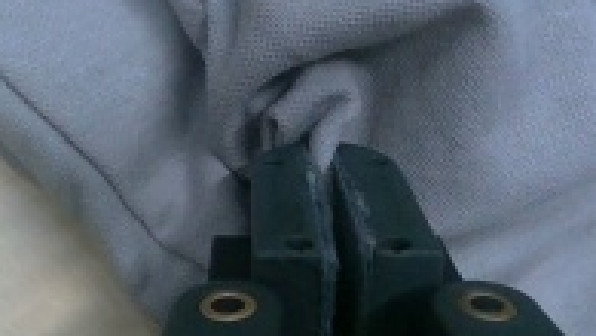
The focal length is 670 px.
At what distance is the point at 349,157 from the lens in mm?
97

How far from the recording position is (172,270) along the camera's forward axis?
0.307ft

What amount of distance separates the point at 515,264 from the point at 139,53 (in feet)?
0.226

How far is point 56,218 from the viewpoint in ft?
0.344

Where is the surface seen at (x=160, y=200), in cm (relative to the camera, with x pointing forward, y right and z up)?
(9.7, -2.0, -0.5)

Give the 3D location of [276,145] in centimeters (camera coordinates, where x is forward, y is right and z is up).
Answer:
(10.3, -0.3, 0.4)

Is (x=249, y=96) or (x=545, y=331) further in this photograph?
(x=249, y=96)

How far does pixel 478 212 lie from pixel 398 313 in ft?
0.104

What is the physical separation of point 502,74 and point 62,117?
0.214 ft

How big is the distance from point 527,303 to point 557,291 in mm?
42

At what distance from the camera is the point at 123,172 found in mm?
96

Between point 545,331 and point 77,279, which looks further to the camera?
point 77,279

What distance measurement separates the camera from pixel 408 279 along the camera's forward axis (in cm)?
7.5

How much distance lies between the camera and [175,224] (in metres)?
0.095

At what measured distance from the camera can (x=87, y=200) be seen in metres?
0.094

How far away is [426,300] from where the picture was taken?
7.5cm

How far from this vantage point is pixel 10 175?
111 millimetres

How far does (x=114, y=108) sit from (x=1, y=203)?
0.103 feet

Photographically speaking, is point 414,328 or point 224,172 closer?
point 414,328

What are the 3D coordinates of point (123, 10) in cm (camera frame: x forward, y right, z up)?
(10.9, -2.9, 2.6)
